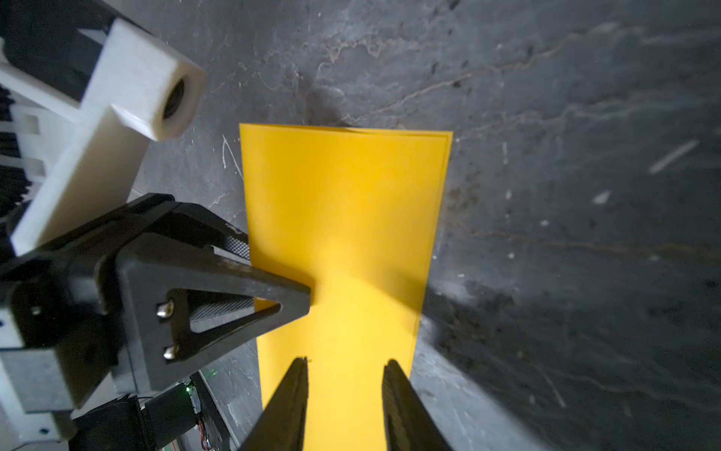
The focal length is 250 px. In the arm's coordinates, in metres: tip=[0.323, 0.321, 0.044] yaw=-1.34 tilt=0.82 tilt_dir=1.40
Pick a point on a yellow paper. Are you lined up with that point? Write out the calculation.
Yellow paper: pixel (344, 190)
Where the gripper would land, going straight down: (386, 336)
Gap right in the image ~ -0.018 m
Gap up in the image ~ 0.061 m
Image right, in the arm's axes = (cos(yaw), sin(yaw)) = (cos(-1.34), sin(-1.34)) = (0.229, -0.973)
Image up, in the arm's axes = (-sin(yaw), cos(yaw)) = (0.973, 0.229)
Move = gap right * image right + gap up * image up = -0.018 * (0.229, -0.973) + 0.061 * (0.973, 0.229) = (0.055, 0.031) m
Goal = tip + move = (0.323, 0.321) + (0.055, 0.031) = (0.378, 0.352) m
Distance to move = sqrt(0.055**2 + 0.031**2) = 0.063 m
Lined up (within 0.02 m)? 0.063 >= 0.02, so no
